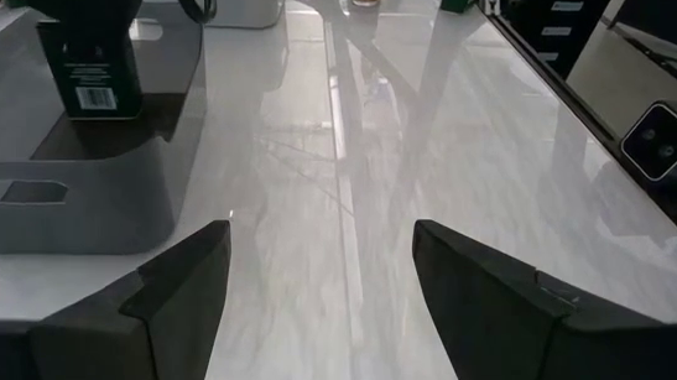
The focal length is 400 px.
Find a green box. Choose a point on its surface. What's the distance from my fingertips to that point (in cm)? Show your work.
Where the fingertips would meet: pixel (324, 236), depth ≈ 11.0 cm
Green box: pixel (92, 64), depth ≈ 29.9 cm
Ahead = object depth − fingertip depth = 29.9 − 11.0 = 18.9 cm
Right of the fingertips ≈ -15.6 cm
Down from the fingertips ≈ -9.5 cm
Total distance = √(ahead² + right² + down²) = √(18.9² + (-15.6)² + (-9.5)²) = 26.3 cm
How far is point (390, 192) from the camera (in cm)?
28.5
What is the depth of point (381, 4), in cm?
55.0
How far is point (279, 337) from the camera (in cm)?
20.7
